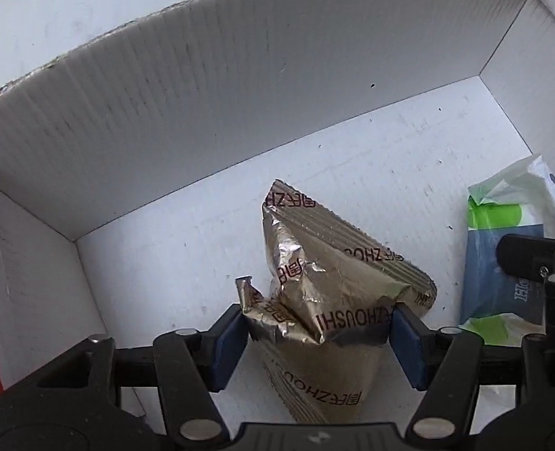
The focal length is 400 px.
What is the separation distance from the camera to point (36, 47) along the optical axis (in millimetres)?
253

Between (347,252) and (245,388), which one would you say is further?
(245,388)

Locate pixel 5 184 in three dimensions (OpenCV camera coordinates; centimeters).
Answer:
(-10.9, -1.6, 13.1)

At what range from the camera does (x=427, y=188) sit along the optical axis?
0.683ft

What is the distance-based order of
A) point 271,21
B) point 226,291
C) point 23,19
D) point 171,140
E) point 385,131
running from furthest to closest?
1. point 23,19
2. point 385,131
3. point 226,291
4. point 171,140
5. point 271,21

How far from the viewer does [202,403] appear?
0.232 ft

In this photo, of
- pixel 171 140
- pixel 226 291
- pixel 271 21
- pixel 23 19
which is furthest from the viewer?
pixel 23 19

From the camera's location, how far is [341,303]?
0.441 ft

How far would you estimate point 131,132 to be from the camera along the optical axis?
0.15 meters

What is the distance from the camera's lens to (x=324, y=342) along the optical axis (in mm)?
126

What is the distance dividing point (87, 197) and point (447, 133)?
20.1cm

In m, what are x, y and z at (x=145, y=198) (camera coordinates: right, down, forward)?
(-0.069, -0.014, 0.199)

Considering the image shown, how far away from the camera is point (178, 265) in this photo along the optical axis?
19.6cm

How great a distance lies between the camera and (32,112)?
114 millimetres

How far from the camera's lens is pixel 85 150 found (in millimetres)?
144

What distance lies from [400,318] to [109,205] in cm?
14.5

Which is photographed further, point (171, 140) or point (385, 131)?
point (385, 131)

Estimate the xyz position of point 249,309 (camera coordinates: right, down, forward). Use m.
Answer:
(-0.010, 0.030, 0.140)

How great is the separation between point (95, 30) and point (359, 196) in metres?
0.23

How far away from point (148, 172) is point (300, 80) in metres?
0.08

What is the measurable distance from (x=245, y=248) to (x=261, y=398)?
74mm

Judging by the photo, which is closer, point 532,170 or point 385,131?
point 532,170

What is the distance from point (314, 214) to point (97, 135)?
0.09 metres
